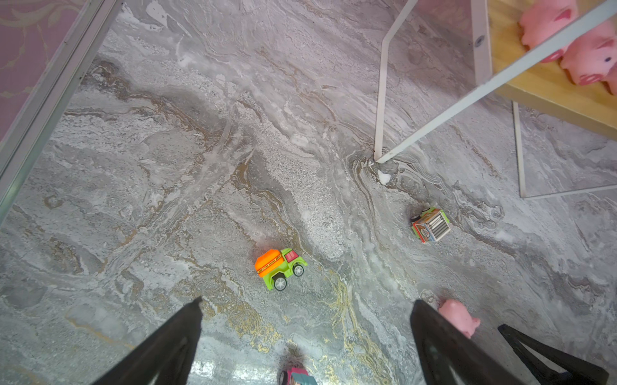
- Turned upside down, would this picture show the pig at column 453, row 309 on the gripper's left?
- Yes
- Which of the image's two halves, right or left, should you print if you want the pig out of the print?
- Left
